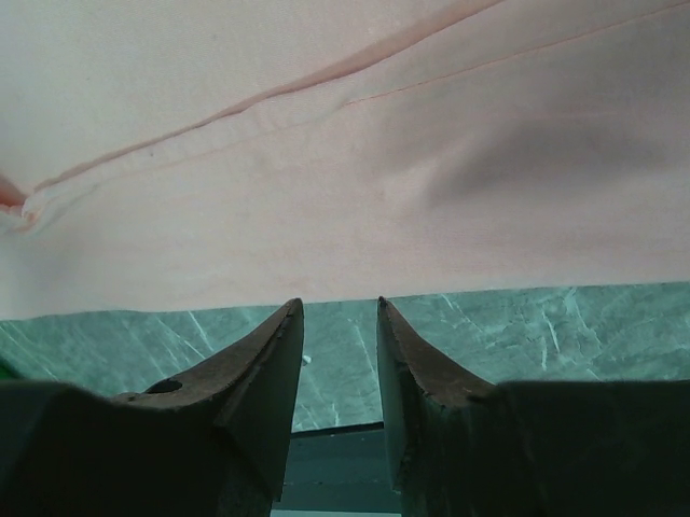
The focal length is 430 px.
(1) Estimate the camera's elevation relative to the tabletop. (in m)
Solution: 0.158
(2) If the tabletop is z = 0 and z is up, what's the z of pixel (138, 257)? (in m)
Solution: 0.000
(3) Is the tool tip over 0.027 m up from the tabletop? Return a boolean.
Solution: true
